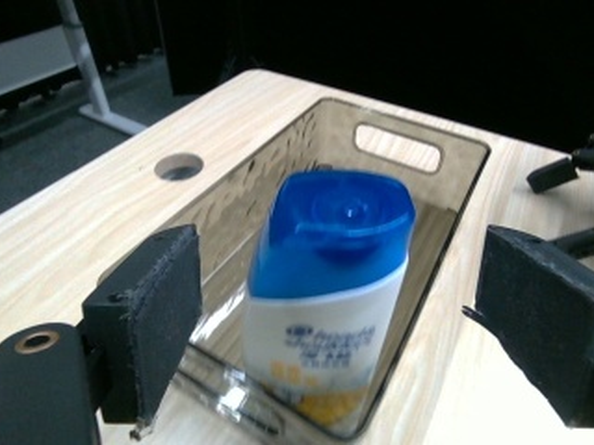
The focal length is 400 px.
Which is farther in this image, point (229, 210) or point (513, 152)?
point (513, 152)

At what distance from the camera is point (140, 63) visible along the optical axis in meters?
2.168

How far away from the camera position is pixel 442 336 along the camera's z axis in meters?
0.280

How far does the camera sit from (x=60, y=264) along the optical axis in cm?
32.0

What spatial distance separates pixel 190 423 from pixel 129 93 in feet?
6.465

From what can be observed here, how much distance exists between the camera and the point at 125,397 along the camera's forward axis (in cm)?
6.9

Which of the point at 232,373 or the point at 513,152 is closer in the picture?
the point at 232,373

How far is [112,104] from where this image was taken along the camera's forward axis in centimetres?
183.7

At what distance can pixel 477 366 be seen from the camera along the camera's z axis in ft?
0.870

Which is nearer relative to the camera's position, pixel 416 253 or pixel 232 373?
pixel 232 373

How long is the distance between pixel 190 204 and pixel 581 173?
1.350 feet

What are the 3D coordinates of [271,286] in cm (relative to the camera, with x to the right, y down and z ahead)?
(-0.9, 2.3, 14.7)

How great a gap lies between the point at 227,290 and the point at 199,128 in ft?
0.784

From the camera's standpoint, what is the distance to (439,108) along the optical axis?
106.6 cm

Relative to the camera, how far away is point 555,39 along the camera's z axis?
2.728ft

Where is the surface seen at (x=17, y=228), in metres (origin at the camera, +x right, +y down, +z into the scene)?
(-0.241, 0.006, 0.347)

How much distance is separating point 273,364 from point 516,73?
0.985 m
